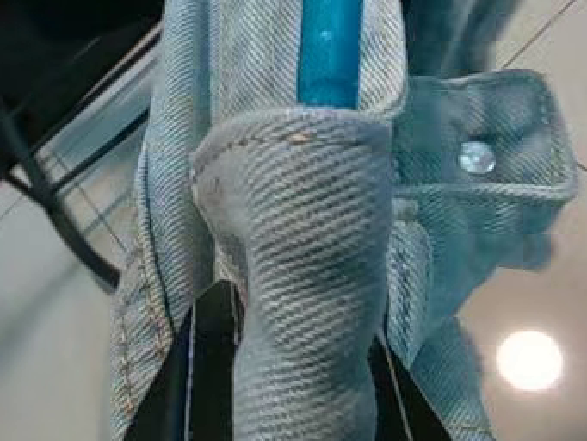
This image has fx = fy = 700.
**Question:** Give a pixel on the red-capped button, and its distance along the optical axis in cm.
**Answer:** No red-capped button visible

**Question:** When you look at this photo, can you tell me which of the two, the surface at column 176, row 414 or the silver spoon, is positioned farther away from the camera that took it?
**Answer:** No silver spoon in view

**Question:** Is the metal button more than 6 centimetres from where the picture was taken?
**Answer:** Yes

